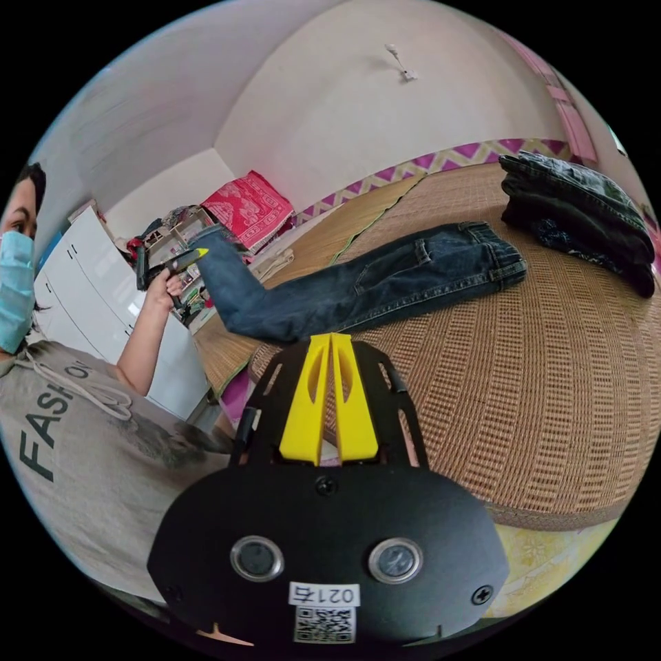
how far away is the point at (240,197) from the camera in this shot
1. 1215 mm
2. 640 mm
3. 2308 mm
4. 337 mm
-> 3
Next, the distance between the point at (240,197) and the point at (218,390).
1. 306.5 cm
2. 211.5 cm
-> 1
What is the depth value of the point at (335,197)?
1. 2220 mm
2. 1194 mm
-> 1
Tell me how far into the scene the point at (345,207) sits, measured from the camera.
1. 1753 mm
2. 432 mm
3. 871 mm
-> 1
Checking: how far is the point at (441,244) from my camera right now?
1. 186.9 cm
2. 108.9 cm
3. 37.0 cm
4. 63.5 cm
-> 3
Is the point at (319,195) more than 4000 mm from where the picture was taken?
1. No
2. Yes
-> 1
